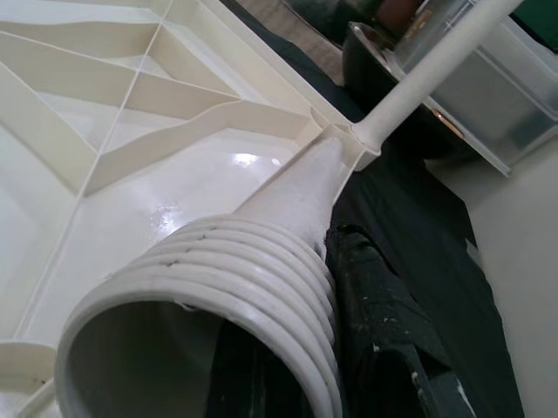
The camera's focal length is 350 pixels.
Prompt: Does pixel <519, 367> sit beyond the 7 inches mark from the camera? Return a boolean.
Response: true

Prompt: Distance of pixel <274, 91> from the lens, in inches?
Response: I'd say 13.9 inches.

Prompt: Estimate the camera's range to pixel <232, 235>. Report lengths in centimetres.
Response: Close to 6.5 centimetres.

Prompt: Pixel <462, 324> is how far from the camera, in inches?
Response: It's 12.8 inches away.

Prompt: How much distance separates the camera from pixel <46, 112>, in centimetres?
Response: Estimated at 16.6 centimetres.

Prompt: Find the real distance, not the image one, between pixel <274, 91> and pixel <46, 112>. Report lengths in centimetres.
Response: About 22.6 centimetres apart.

